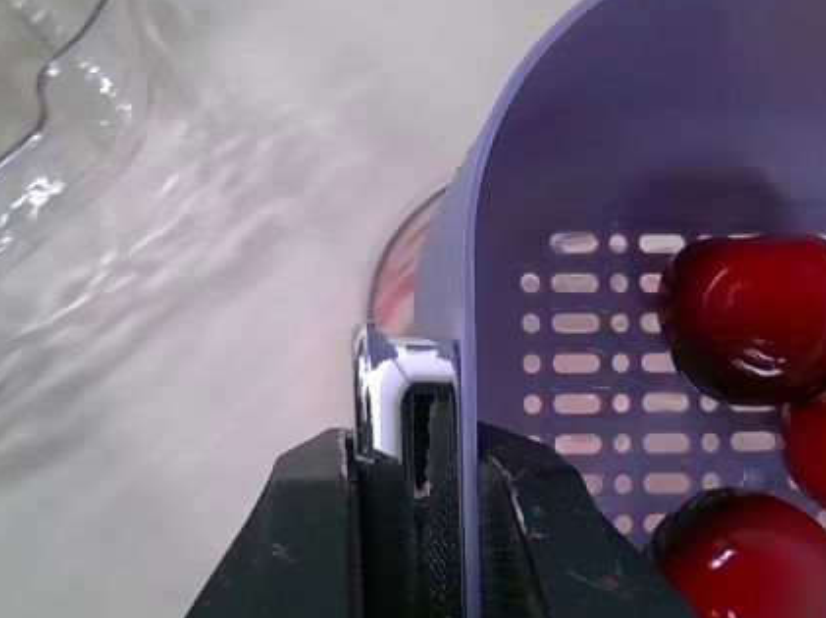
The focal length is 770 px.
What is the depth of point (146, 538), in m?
0.23
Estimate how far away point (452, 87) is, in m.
0.27
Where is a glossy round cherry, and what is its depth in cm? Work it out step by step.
Location: (756, 312)
Opposite edges: (758, 238), (758, 403)
Span in the image = 403 − 238 = 165 px
True span ≈ 2.9 cm
Distance from the camera = focal length × true span ÷ span in the image = 770 × 2.9 ÷ 165 = 13.5 cm
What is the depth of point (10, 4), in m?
0.26
